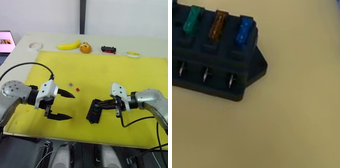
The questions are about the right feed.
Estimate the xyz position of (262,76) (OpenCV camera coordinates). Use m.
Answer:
(0.004, -0.005, 0.217)

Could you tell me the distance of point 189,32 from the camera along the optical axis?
18.4 centimetres

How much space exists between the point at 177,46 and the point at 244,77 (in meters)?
0.04

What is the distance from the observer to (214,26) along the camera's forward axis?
18.9cm

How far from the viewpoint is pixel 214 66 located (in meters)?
0.19

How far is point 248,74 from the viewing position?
0.677ft

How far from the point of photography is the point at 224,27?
0.638 ft

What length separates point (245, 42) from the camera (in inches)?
7.42

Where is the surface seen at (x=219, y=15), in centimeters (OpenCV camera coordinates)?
(-2.1, -3.9, 19.3)

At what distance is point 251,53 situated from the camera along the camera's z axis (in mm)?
193

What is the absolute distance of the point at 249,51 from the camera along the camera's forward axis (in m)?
0.19

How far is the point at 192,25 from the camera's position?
18.4cm

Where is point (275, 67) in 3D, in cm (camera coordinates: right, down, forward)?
(1.2, -1.1, 22.4)

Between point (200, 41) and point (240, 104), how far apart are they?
47 mm

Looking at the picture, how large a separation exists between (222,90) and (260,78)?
0.108 ft
